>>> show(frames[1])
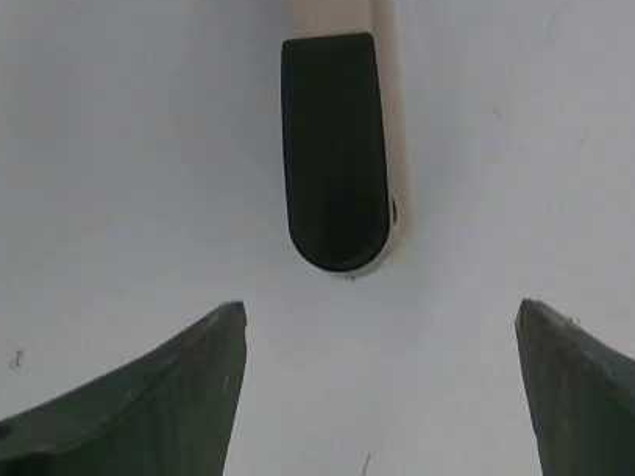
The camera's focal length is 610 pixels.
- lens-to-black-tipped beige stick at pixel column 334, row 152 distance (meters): 0.16
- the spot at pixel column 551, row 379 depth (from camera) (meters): 0.11
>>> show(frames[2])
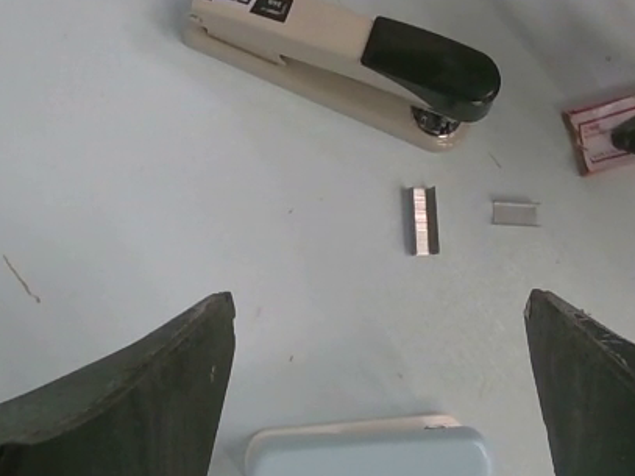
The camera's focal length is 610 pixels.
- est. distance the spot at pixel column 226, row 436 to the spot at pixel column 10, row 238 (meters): 0.13
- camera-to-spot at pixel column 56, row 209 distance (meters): 0.29
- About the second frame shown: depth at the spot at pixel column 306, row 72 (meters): 0.30
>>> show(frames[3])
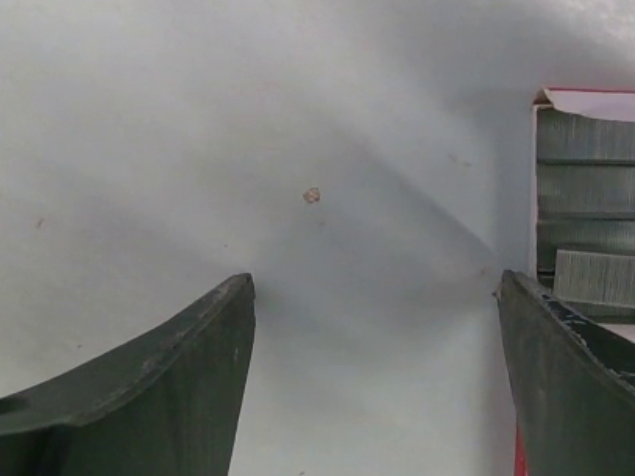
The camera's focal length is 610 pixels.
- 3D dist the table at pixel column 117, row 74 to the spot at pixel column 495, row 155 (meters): 0.09
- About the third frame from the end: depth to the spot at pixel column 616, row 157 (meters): 0.20
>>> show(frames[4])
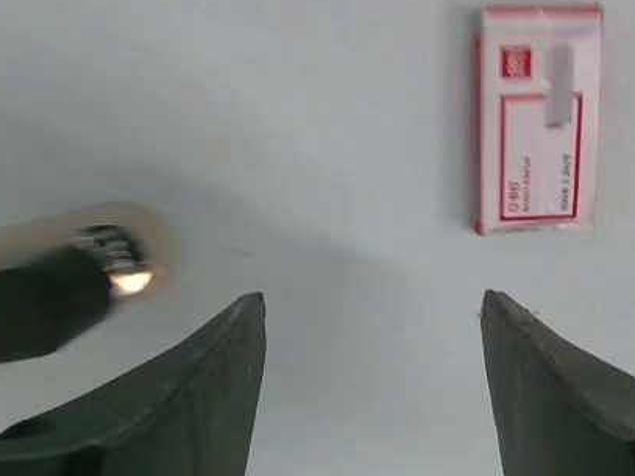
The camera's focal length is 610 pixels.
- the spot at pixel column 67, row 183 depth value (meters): 0.23
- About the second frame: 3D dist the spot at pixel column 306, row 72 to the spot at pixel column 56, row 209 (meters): 0.13
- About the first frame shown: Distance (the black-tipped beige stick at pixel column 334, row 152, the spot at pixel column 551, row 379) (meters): 0.08
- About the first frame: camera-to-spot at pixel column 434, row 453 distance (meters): 0.22
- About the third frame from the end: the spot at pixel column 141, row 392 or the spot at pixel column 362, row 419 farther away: spot at pixel column 362, row 419
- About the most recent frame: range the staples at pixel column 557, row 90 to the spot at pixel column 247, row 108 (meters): 0.11
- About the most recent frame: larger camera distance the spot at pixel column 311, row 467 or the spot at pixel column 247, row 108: spot at pixel column 311, row 467
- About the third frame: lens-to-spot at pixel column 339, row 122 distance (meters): 0.15
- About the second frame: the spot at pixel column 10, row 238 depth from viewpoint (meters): 0.28
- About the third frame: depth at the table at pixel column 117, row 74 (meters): 0.15
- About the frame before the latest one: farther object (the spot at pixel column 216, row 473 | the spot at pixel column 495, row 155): spot at pixel column 495, row 155
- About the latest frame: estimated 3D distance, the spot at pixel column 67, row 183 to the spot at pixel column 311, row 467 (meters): 0.15
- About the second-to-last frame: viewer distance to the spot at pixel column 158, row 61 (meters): 0.15
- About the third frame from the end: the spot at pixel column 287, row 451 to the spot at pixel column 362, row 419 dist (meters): 0.06
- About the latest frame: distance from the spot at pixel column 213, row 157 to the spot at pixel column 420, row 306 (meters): 0.09
